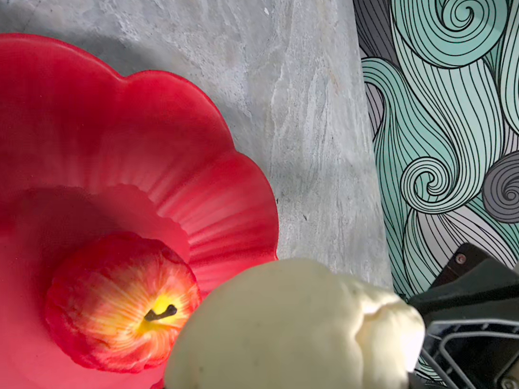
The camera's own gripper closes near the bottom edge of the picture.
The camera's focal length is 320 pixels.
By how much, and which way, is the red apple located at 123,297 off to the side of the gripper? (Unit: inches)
It's 2.9in to the left.
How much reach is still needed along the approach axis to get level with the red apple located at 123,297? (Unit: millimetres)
I'd say 50mm.
